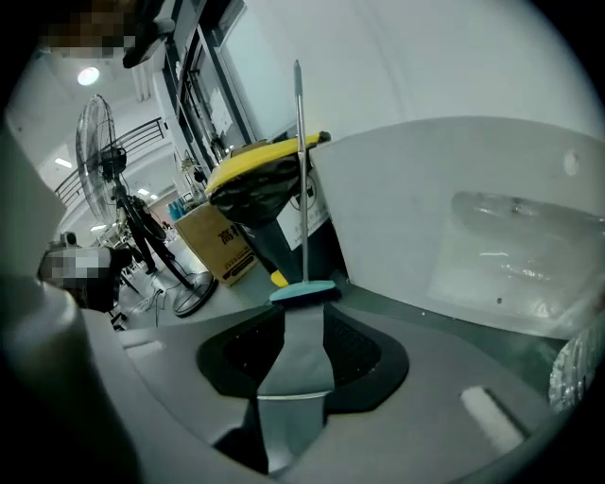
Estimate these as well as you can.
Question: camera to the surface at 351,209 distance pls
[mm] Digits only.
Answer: 335

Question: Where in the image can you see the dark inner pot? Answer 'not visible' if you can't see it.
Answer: not visible

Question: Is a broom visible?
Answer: Yes.

